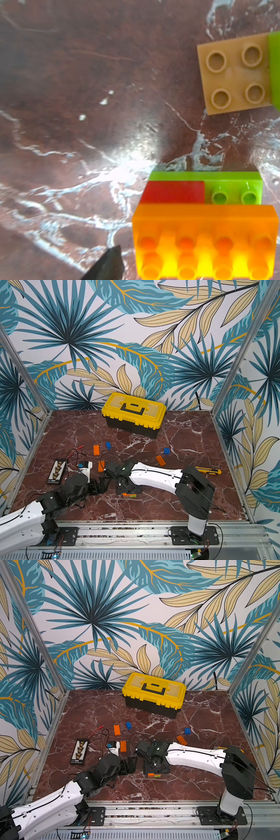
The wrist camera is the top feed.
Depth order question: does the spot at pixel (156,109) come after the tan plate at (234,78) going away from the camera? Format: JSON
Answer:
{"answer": true}
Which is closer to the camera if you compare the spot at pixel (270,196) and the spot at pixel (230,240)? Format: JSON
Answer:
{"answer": "spot at pixel (230,240)"}
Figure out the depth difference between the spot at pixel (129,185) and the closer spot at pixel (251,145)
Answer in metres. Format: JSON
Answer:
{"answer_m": 0.029}
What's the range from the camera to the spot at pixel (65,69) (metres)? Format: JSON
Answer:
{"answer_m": 0.132}
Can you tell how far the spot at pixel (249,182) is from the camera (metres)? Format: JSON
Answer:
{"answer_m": 0.116}
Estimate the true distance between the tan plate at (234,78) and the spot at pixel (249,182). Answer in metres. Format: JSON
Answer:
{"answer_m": 0.054}
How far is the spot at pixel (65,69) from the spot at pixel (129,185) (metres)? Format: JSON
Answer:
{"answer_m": 0.069}
